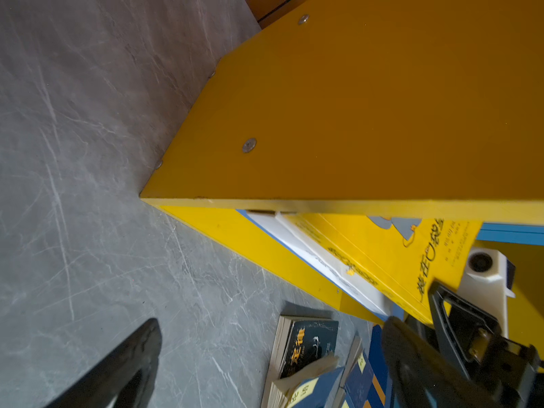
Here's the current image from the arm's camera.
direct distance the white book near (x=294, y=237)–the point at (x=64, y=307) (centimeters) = 20
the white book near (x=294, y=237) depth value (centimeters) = 14
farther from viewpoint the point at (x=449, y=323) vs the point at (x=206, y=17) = point at (x=206, y=17)
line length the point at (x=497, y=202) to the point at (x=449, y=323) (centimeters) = 23
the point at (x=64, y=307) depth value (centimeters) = 19
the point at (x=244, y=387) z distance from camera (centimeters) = 34
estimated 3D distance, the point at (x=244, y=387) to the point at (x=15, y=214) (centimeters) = 33
